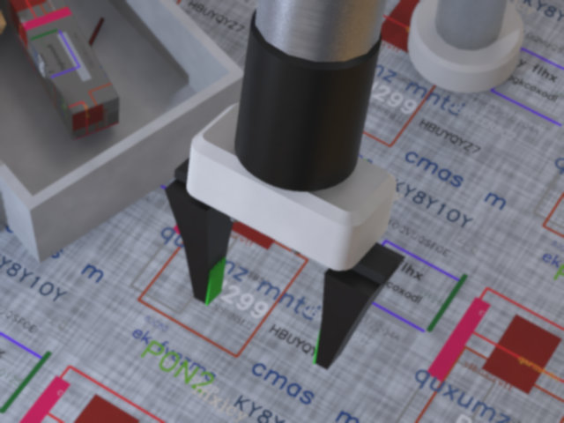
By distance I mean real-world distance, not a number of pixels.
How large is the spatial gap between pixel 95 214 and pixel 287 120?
1.841 feet

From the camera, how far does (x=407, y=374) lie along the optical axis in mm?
1194

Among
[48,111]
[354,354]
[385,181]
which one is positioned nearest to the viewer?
[385,181]

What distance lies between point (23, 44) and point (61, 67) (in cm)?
6.1

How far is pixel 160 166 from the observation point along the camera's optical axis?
4.125ft

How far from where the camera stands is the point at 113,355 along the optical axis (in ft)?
3.925

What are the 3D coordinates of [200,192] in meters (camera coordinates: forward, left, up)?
(0.763, 0.038, 0.009)

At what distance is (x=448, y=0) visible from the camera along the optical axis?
1.279 metres

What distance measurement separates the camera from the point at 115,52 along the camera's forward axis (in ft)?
4.411

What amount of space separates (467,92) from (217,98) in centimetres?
22.0

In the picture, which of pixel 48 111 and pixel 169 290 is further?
pixel 48 111

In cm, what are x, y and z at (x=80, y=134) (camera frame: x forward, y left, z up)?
(128.0, 15.9, 6.1)

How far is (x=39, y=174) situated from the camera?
1277mm

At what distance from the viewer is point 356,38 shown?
2.224 feet

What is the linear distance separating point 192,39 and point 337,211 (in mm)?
568

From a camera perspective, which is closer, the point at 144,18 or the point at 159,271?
the point at 159,271

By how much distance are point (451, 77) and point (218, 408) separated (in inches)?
13.42

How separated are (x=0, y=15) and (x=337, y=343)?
0.590m

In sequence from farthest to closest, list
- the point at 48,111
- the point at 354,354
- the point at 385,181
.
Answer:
1. the point at 48,111
2. the point at 354,354
3. the point at 385,181

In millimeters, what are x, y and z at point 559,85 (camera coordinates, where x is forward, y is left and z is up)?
(1342, -229, 104)

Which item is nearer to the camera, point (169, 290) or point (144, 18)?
point (169, 290)

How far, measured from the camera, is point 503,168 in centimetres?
129.5

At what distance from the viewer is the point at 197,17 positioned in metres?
1.371
